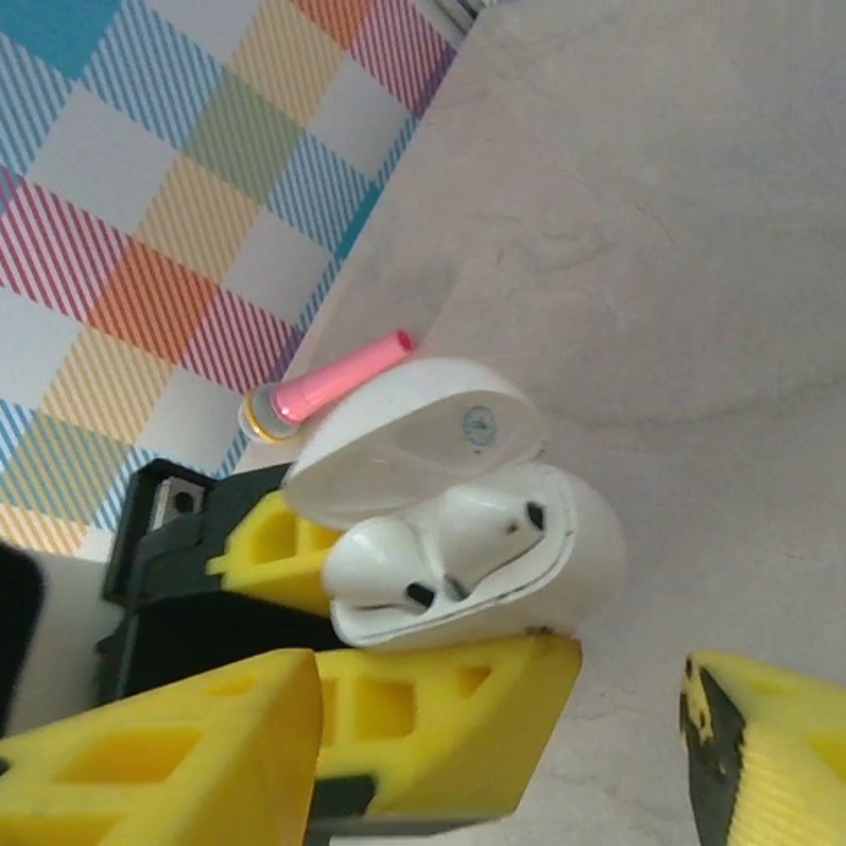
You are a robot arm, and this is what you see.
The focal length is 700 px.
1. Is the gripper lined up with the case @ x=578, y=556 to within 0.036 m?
Yep.
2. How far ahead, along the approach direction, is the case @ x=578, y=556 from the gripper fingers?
1.0 cm.
